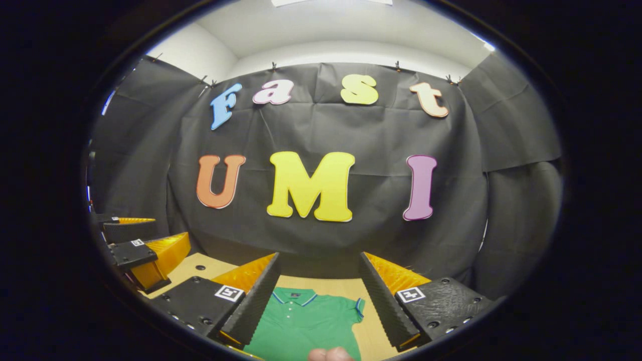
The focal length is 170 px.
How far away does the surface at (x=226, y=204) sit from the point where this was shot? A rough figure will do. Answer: 63 cm.
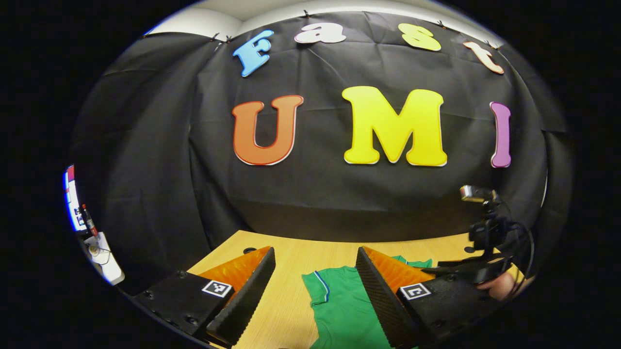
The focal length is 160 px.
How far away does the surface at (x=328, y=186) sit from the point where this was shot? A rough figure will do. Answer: 48 cm.
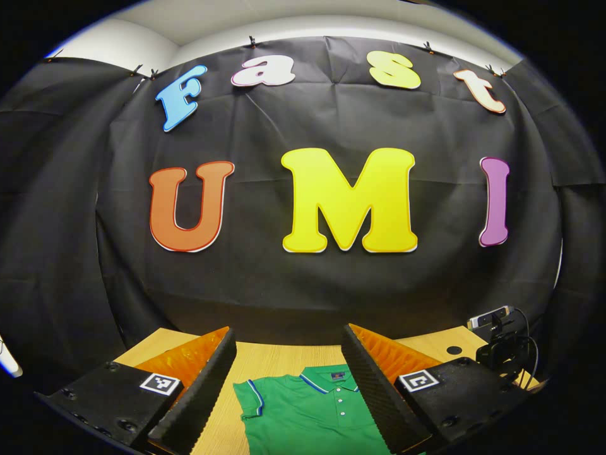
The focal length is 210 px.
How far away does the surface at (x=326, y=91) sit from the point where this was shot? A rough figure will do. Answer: 45 cm.
